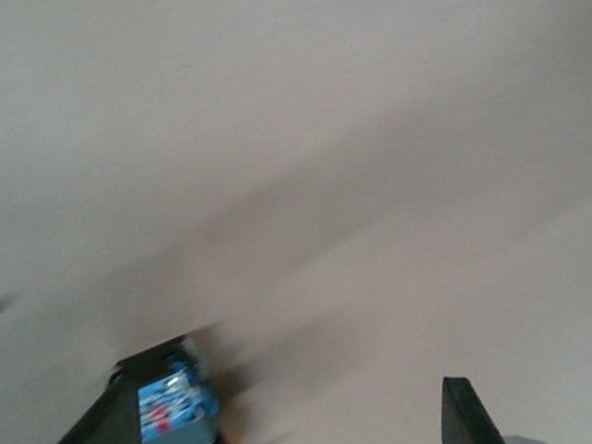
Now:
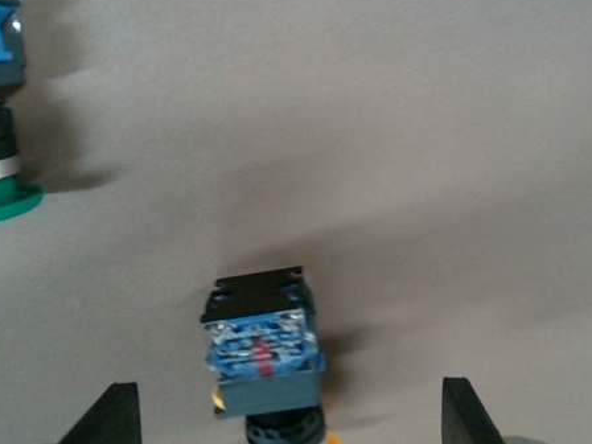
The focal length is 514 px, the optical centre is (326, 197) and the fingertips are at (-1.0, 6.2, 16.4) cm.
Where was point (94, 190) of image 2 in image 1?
out of view
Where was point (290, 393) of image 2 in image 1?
[189, 439]
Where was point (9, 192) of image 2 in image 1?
out of view
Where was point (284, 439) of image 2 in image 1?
out of view
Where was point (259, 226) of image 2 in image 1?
[139, 313]
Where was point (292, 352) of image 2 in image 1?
[182, 407]
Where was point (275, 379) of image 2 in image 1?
[173, 432]
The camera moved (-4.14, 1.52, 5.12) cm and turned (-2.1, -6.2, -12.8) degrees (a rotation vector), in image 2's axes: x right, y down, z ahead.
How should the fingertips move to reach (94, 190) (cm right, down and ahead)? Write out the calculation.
In image 1: out of view, so can't triangulate
Depth ≈ 17.1 cm
Right of the camera = (x − centre x) × depth ÷ focal length = (94 − 326) × 17.1 ÷ 514 = -7.7 cm
Down from the camera = (y − centre y) × depth ÷ focal length = (190 − 197) × 17.1 ÷ 514 = -0.2 cm
From the fingertips = (right, down, depth) − fingertips = (-7.7, -0.2, 17.1) − (-1.0, 6.2, 16.4) = (-6.7, -6.4, 0.7) cm
Between the fingers? no
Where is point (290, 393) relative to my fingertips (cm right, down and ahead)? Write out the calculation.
In image 1: (189, 439)
Lens distortion: small
Corrected for the turn = (189, 439) rotated by (2.1, 6.2, 12.8) degrees = (203, 382)
Parallax in x = 203 − 290 = -87 px
Pixels from centre = 203 − 326 = -123 px
Depth = (focal length × move right − pixels from centre × move ahead) ÷ parallax = (514 × (-4.14) − (-123) × 5.12) ÷ (-87) = (-2127.96 − (-629.76)) ÷ (-87) = -1498.2 ÷ (-87) = 17.2 cm
Right of the camera = (x − centre x) × depth ÷ focal length = (290 − 326) × 17.2 ÷ 514 = -1.2 cm
Down from the camera = (y − centre y) × depth ÷ focal length = (393 − 197) × 17.2 ÷ 514 = 6.6 cm
From the fingertips = (right, down, depth) − fingertips = (-1.2, 6.6, 17.2) − (-1.0, 6.2, 16.4) = (-0.2, 0.4, 0.8) cm
Between the fingers? maybe
